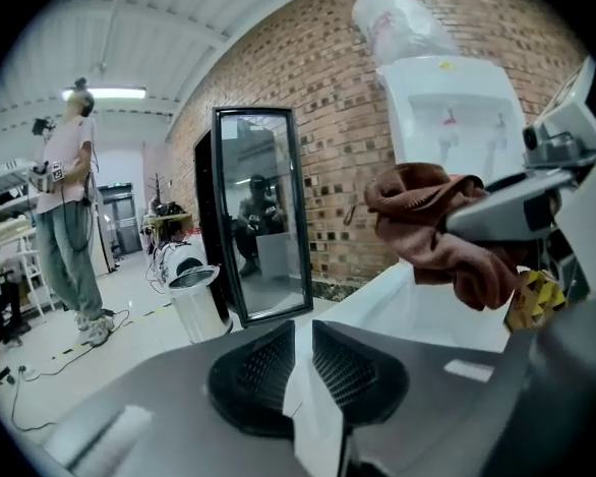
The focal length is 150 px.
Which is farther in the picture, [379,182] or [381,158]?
[381,158]

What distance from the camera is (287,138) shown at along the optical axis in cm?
63.7

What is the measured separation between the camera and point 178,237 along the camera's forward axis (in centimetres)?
204.0

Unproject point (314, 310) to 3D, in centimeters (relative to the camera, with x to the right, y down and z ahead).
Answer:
(9.0, 39.2, 77.6)

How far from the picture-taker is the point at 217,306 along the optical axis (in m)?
0.631

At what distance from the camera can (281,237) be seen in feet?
2.265

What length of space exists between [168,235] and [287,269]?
228.0 cm

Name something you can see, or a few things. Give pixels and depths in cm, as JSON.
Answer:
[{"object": "cloth", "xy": [435, 240], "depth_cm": 9.3}]

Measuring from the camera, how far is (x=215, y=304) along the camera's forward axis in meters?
0.622

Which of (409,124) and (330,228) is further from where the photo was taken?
(330,228)

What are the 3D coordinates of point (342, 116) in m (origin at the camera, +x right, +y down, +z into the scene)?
(0.211, -0.597, 0.621)

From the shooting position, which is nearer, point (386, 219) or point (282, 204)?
point (386, 219)

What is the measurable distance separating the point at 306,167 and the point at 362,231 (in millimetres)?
449

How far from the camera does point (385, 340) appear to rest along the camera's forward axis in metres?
0.060

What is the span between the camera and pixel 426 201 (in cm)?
9.1

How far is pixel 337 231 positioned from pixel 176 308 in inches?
33.55

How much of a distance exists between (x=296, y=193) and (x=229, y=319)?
0.709m

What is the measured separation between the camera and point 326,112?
0.654 metres
